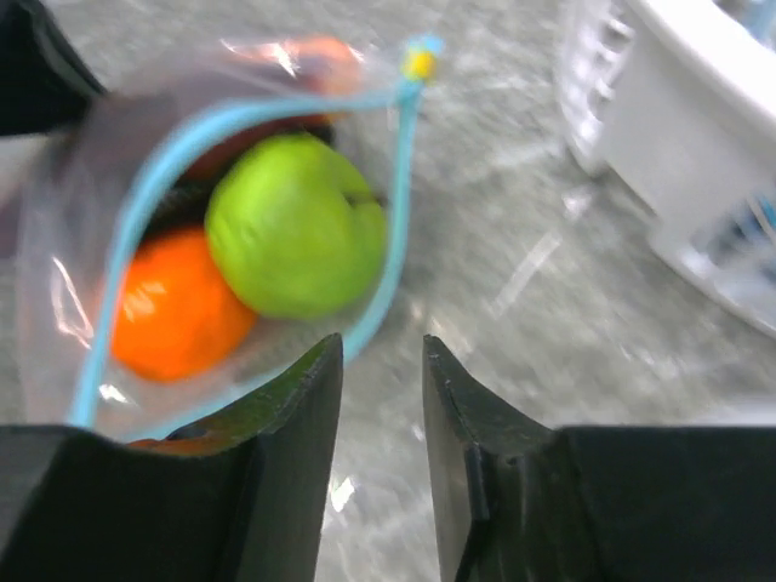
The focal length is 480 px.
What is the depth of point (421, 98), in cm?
31.3
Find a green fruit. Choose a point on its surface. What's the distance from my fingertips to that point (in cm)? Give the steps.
Where the fingertips would meet: at (380, 347), depth ≈ 14.9 cm
Green fruit: at (295, 223), depth ≈ 20.5 cm
Forward = object depth − fingertip depth = 20.5 − 14.9 = 5.6 cm
Right of the fingertips ≈ -3.9 cm
Down from the fingertips ≈ -4.6 cm
Straight-line distance = √(forward² + right² + down²) = √(5.6² + (-3.9)² + (-4.6)²) = 8.2 cm
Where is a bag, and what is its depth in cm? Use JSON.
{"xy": [220, 163], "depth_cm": 22.6}
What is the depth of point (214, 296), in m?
0.231
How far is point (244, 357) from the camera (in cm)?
28.5
